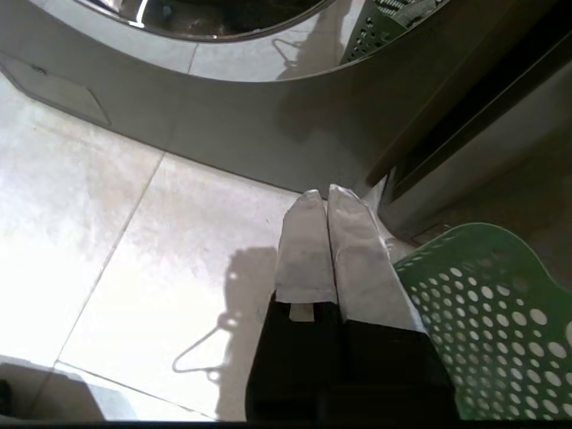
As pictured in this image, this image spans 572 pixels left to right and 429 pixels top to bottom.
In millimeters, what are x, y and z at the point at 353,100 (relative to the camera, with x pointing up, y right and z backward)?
(131, 78, -439)

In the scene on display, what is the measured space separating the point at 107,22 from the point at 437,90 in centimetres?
35.3

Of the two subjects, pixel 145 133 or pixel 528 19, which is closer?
pixel 528 19

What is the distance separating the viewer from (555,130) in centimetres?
36.1

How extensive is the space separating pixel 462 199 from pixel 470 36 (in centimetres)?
27.6

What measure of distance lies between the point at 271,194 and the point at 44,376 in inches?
18.51

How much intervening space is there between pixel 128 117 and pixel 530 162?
0.580 m

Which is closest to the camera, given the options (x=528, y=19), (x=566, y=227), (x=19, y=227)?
(x=528, y=19)

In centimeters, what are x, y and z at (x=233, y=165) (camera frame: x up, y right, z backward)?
(8.7, -9.4, -69.1)

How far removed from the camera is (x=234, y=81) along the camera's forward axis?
1.514ft

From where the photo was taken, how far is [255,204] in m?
0.725

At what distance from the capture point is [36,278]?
2.087 feet

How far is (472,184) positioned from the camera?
0.500 meters

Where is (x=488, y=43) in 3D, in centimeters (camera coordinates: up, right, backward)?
(14.7, 17.4, -32.5)

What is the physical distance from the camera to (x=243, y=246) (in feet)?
2.296

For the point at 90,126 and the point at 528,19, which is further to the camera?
the point at 90,126

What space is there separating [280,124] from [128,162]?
0.342 meters

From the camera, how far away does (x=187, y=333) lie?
0.643 metres

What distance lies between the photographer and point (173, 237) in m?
0.687

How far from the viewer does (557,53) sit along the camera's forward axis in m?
0.317

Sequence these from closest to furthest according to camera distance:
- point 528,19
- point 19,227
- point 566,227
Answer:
point 528,19 → point 566,227 → point 19,227

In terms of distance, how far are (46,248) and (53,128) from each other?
22.5 centimetres

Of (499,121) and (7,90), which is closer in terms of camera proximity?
(499,121)
